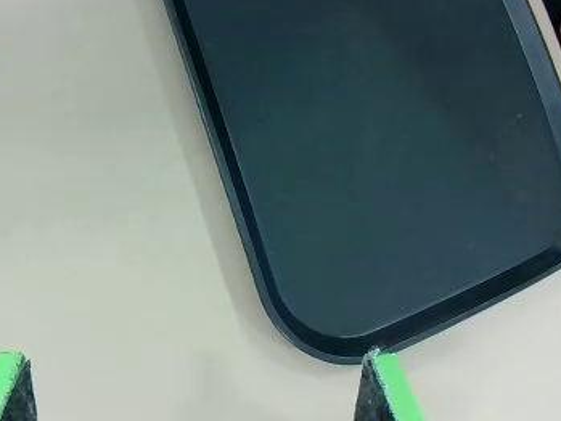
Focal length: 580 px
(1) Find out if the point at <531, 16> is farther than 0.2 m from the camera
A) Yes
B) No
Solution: A
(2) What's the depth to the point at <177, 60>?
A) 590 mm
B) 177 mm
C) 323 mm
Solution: C
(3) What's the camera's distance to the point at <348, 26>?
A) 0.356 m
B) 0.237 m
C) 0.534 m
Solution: A
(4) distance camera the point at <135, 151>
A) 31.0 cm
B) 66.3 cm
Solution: A
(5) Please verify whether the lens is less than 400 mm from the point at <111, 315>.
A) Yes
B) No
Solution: A
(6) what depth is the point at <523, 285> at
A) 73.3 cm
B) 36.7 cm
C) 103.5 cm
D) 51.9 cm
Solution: B
